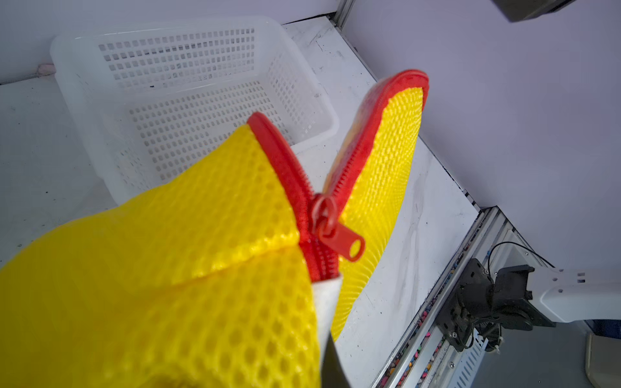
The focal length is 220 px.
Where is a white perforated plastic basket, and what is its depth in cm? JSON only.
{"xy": [162, 86], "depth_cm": 39.7}
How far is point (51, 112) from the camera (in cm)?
34.3
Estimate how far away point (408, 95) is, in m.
0.103
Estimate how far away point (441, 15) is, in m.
0.523
